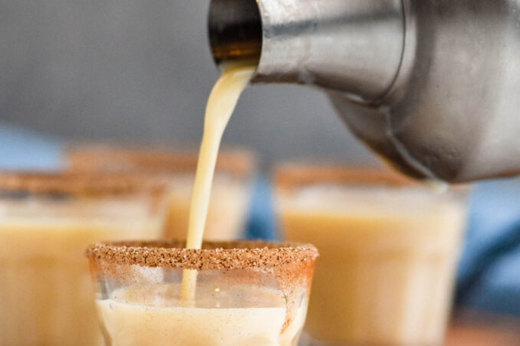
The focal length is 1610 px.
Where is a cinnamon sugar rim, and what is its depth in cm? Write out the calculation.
Pixel: (205, 255)
Opposite edges: (86, 253), (319, 255)
Apparent span = √((319 - 86)² + (255 - 253)²) = 233 px
Physical span ≈ 4.9 cm
Depth = focal length × physical span / apparent span = 1610 × 4.9 / 233 = 33.9 cm
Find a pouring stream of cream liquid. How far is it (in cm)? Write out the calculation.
Pixel: (209, 157)
Opposite edges: (183, 303), (235, 65)
Apparent span = √((235 - 183)² + (303 - 65)²) = 244 px
Physical span ≈ 5.4 cm
Depth = focal length × physical span / apparent span = 1610 × 5.4 / 244 = 35.6 cm
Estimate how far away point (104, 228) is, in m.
0.418
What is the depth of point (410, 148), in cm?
36.6
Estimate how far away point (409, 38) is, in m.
0.352
